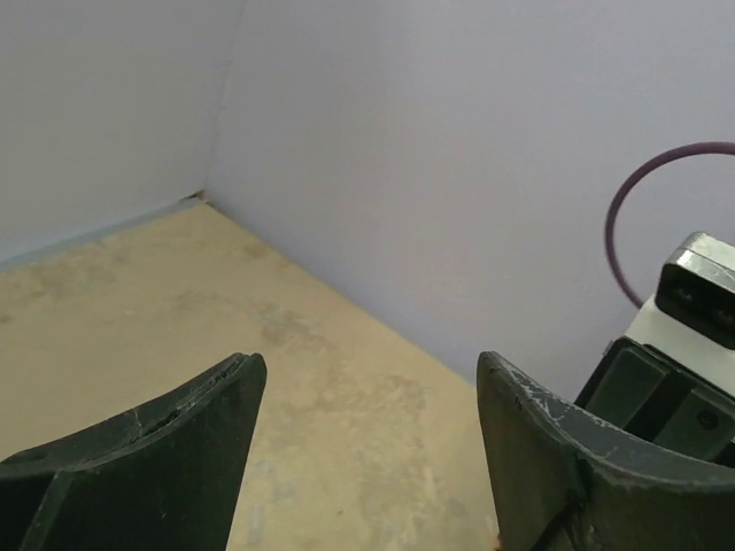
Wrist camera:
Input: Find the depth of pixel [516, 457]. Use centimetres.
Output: Depth: 10.0 centimetres.
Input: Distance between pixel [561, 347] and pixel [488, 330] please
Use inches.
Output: It comes to 4.5 inches.
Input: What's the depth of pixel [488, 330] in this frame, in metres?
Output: About 0.798 metres from the camera.
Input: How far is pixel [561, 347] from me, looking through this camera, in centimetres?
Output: Approximately 75.2 centimetres.
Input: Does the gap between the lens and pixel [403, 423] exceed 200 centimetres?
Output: No
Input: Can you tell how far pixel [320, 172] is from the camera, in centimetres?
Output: About 83.8 centimetres.
